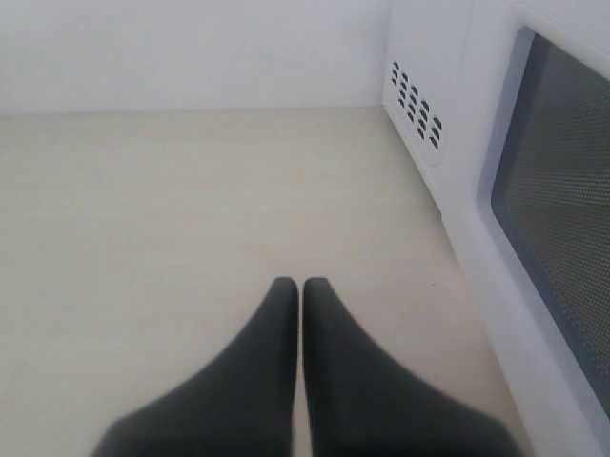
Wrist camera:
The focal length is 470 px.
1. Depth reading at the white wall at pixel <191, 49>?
0.610 m
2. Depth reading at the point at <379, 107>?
0.679 m
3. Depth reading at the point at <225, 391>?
0.066 m
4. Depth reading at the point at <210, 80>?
0.635 m
